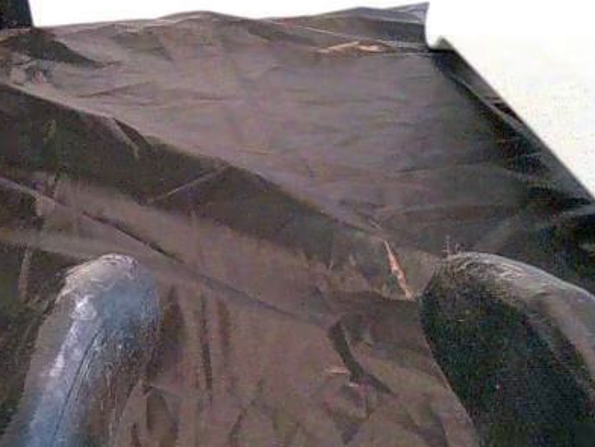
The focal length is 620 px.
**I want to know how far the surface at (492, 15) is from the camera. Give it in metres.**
0.497 metres

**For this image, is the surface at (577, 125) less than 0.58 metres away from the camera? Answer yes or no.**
Yes

